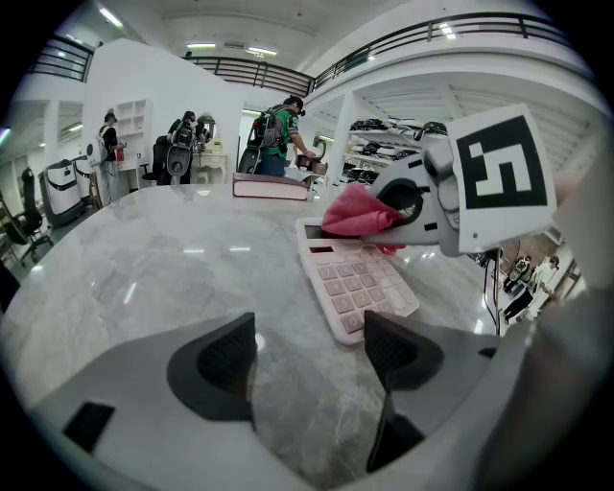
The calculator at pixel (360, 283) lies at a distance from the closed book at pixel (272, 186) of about 351 mm.
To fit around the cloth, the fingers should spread 62 mm.
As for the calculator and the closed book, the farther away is the closed book.
